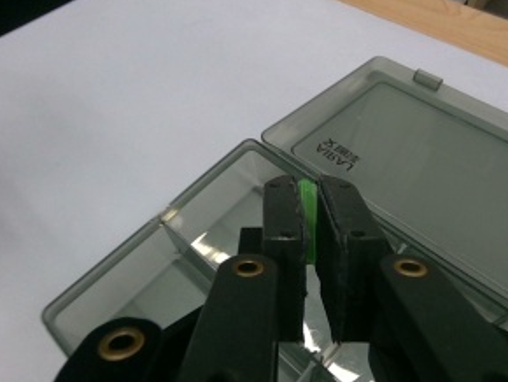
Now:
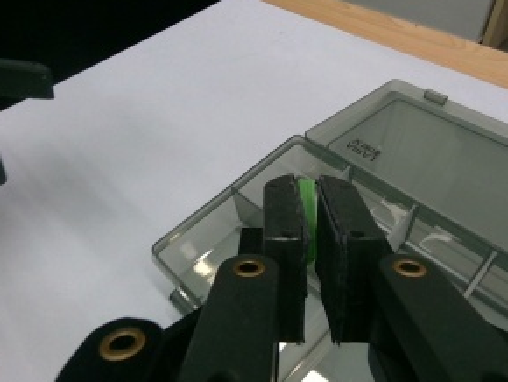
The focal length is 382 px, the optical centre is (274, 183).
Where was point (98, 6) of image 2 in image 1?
out of view
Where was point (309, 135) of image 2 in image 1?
[266, 137]
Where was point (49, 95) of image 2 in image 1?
moved
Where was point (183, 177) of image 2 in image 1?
[110, 187]
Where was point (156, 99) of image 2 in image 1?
[83, 79]
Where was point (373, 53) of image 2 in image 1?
[352, 21]
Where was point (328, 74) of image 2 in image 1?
[297, 47]
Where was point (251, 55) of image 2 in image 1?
[203, 21]
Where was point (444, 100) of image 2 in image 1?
[437, 84]
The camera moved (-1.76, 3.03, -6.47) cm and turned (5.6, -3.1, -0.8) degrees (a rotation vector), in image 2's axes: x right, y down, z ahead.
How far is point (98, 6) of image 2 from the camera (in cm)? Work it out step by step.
In image 1: out of view, so can't triangulate
Depth: about 82.5 cm
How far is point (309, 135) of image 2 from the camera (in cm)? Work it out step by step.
In image 1: (266, 137)
Lens distortion: small
Without the rotation = (266, 137) rotated by (-5.6, 3.1, 0.8) degrees = (287, 175)
Disparity in y = 175 - 135 = 40 px
Pixels from centre = 175 - 183 = -8 px
Depth = (focal length * move down - pixels from centre * move ahead) / disparity = (382 * 3.03 - (-8) * (-6.47)) / 40 = (1157.46 - 51.76) / 40 = 1105.7 / 40 = 27.6 cm
